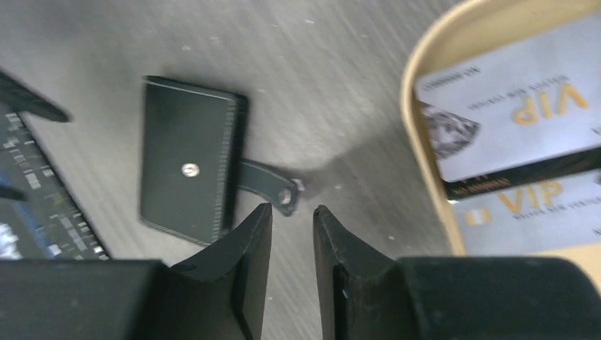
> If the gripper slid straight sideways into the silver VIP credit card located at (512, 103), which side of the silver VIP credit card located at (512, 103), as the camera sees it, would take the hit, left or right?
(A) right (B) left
B
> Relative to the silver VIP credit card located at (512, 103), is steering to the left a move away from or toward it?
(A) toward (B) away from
B
